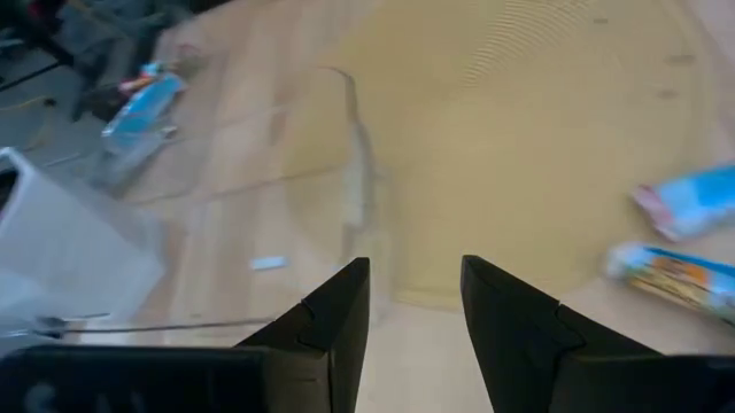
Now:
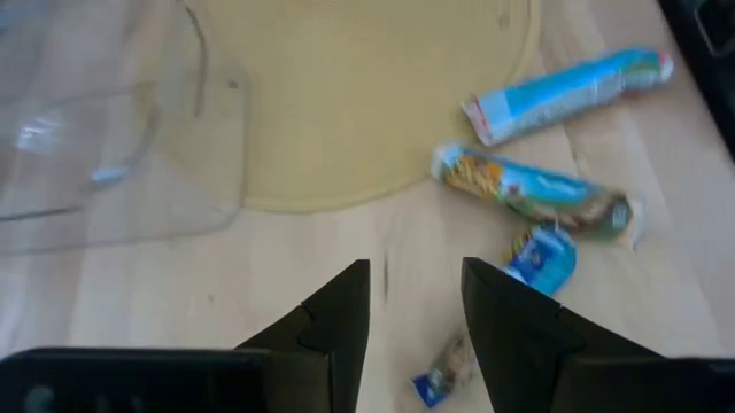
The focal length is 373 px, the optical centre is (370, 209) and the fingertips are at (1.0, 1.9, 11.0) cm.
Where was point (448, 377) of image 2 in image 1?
out of view
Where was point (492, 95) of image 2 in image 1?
[672, 185]
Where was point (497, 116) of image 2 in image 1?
[684, 208]
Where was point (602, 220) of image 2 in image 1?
out of view
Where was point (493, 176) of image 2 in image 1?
[696, 282]
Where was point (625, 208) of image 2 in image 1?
out of view
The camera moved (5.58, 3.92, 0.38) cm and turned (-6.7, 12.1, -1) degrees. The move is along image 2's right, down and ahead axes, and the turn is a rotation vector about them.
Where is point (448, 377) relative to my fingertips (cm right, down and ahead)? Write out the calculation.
Match in image 1: out of view, so can't triangulate
Estimated depth: about 20.0 cm
Right of the camera = (x - centre x) * depth / focal length = (448 - 370) * 20.0 / 373 = 4.2 cm
Down from the camera = (y - centre y) * depth / focal length = (377 - 209) * 20.0 / 373 = 9.0 cm
From the fingertips = (right, down, depth) - fingertips = (4.2, 9.0, 20.0) - (1.0, 1.9, 11.0) = (3.2, 7.1, 9.0) cm
If I closed now, would that point be between the fingertips? no
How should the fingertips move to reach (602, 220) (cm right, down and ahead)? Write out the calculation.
Match in image 1: out of view, so can't triangulate
Estimated depth: about 22.3 cm
Right of the camera = (x - centre x) * depth / focal length = (602 - 370) * 22.3 / 373 = 13.9 cm
Down from the camera = (y - centre y) * depth / focal length = (220 - 209) * 22.3 / 373 = 0.7 cm
From the fingertips = (right, down, depth) - fingertips = (13.9, 0.7, 22.3) - (1.0, 1.9, 11.0) = (12.9, -1.2, 11.3) cm
If I closed now, would that point be between the fingertips? no
